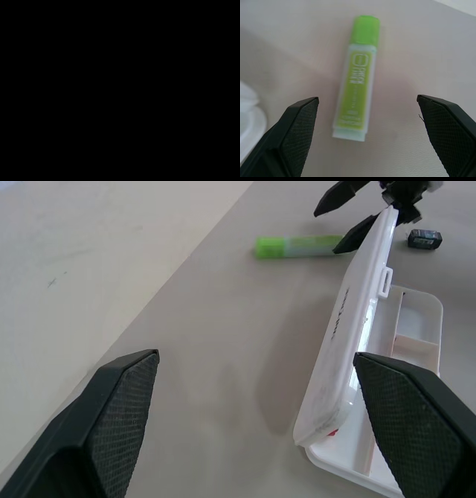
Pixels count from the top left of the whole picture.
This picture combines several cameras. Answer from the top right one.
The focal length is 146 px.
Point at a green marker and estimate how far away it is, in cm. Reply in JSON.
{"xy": [358, 95], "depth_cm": 11.4}
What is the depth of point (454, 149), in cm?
6.5
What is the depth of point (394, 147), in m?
0.11
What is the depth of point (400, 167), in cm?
10.1
